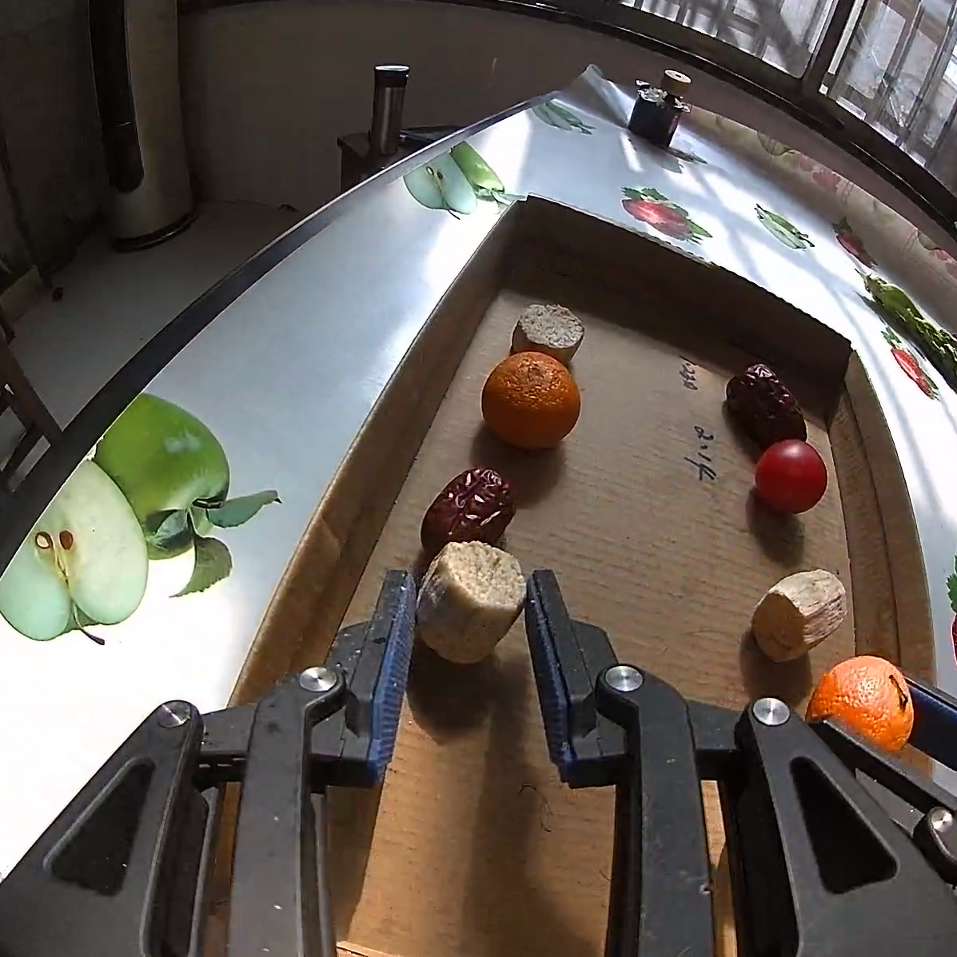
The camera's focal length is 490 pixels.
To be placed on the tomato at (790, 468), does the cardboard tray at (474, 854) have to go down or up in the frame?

up

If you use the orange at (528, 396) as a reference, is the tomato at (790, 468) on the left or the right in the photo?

right

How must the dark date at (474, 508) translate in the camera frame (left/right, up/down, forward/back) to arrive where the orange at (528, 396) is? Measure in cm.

right by 1.7, then up by 3.3, then forward by 1.9

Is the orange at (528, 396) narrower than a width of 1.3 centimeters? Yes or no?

no

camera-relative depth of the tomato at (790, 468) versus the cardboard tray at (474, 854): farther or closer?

farther

